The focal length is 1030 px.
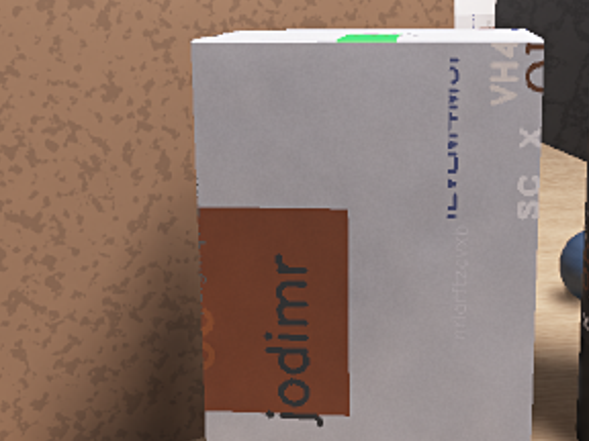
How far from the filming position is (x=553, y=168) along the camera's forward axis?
3.128ft

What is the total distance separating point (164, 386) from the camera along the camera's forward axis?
37.7 cm

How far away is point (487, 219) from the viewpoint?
10.67 inches

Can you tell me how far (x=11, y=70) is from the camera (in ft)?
1.09

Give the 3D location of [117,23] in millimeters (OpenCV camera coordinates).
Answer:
(-58, -65, 345)

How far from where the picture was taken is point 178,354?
378 mm

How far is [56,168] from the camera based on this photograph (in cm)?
34.4

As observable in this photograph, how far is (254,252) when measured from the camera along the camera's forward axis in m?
0.28

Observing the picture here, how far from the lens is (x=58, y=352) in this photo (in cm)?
35.6
